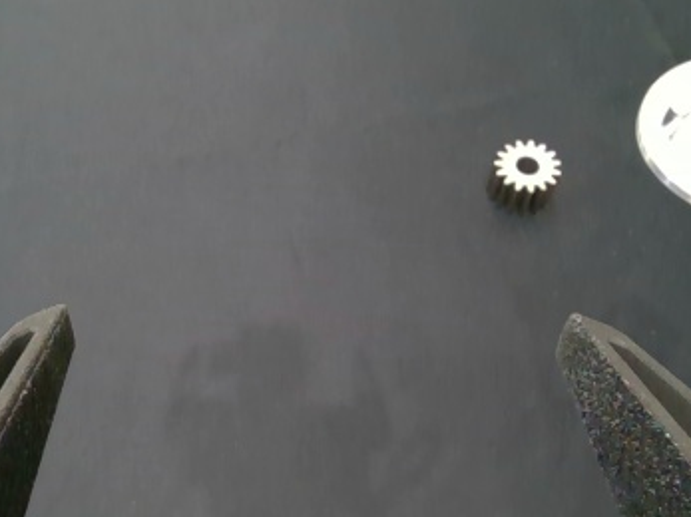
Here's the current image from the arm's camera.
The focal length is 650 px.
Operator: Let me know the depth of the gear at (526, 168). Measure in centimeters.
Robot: 43.2
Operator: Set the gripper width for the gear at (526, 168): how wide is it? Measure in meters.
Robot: 0.041
